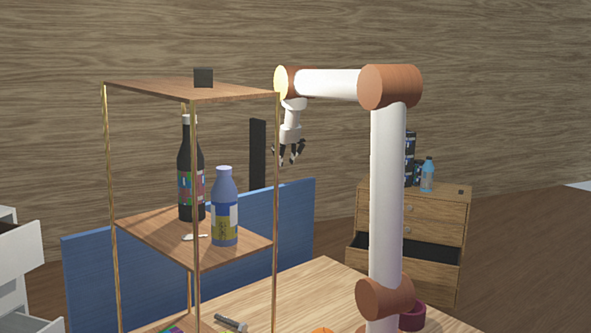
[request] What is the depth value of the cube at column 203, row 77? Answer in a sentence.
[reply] The camera is 94 cm from the cube at column 203, row 77.
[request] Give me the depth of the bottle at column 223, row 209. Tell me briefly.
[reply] Around 96 cm.
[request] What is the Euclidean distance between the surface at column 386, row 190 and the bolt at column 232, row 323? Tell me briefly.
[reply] Estimated: 52 cm.
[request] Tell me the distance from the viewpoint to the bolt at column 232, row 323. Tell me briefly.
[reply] 124 cm, roughly.
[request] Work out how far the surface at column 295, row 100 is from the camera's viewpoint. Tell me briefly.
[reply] Depth: 141 cm.
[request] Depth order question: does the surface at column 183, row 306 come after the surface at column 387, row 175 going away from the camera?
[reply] Yes.
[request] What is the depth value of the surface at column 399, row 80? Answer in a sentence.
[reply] It's about 101 cm away.
